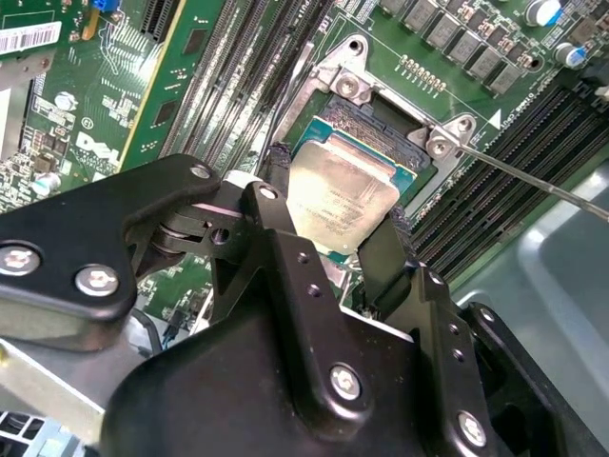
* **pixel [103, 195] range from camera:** 7.9 cm
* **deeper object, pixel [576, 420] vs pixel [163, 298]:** pixel [163, 298]
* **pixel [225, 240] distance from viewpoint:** 10.7 cm
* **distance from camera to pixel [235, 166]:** 17.0 cm
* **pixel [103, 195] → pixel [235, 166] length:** 9.5 cm
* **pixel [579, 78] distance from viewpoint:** 13.6 cm
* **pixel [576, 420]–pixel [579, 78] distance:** 11.7 cm
